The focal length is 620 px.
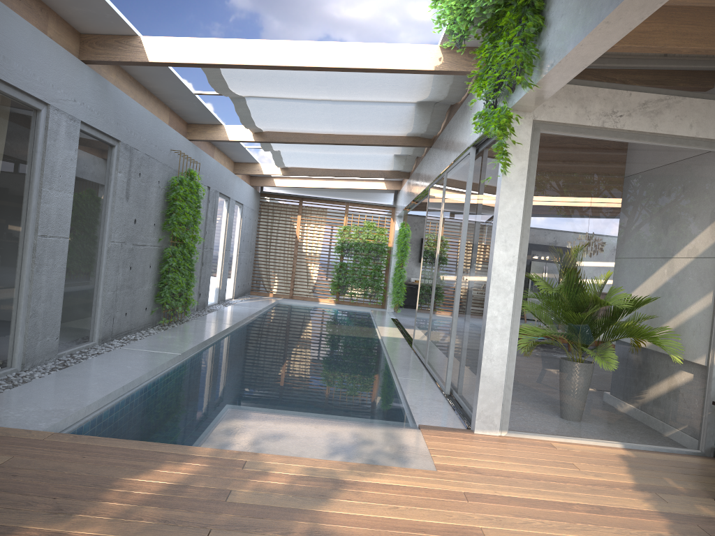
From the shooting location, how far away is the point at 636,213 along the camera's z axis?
17.1ft

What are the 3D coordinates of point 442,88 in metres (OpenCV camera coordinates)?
(1.02, -2.16, 7.44)

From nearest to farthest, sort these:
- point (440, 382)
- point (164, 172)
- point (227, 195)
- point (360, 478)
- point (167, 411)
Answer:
point (360, 478)
point (167, 411)
point (440, 382)
point (164, 172)
point (227, 195)

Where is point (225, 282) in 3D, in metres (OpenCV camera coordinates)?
(-3.14, 0.34, 14.70)

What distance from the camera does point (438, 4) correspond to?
560 centimetres

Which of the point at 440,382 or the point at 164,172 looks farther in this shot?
the point at 164,172

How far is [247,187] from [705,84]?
1258cm

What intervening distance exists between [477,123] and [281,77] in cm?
301

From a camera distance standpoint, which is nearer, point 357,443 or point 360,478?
point 360,478

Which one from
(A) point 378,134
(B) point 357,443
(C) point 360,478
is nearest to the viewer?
(C) point 360,478

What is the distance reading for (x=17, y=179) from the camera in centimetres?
544

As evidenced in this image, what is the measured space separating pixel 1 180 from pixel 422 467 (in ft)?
13.6

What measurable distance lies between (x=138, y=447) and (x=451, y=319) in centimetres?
389

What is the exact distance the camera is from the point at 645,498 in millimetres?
3993

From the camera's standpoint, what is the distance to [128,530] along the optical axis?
9.27ft

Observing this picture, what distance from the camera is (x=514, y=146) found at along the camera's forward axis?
5141 millimetres

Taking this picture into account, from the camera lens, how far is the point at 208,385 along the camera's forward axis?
6293 millimetres

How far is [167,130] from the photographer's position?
9222 mm

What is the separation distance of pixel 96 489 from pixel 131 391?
260 centimetres

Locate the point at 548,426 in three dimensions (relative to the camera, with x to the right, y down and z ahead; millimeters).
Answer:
(1614, 1337, 5233)

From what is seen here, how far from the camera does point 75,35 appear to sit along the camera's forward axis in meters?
6.26

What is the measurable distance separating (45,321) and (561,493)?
4924 mm

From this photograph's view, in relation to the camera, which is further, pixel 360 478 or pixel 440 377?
pixel 440 377
